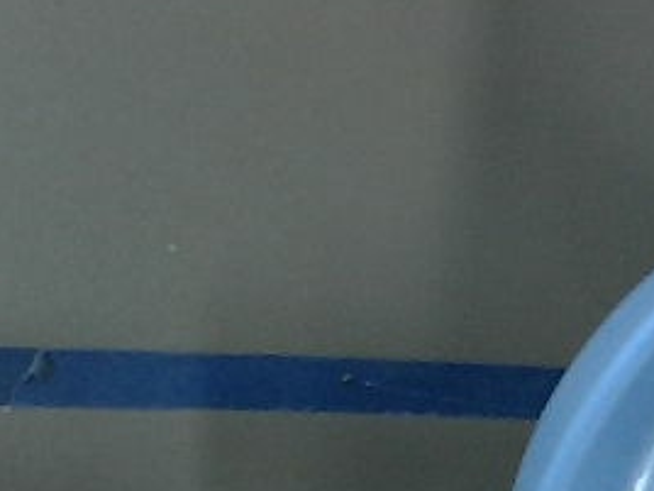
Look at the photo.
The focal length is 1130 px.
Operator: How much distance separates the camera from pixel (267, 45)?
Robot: 204 millimeters
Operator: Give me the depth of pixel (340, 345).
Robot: 212 millimeters
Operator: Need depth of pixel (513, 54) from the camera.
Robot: 212 millimeters
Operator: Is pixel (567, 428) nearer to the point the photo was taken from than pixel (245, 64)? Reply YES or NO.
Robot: YES
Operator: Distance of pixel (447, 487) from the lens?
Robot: 219 millimeters
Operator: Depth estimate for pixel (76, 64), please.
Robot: 199 millimeters
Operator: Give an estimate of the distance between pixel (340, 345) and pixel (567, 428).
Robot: 69 millimeters
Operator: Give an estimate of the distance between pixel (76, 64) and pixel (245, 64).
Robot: 29 millimeters
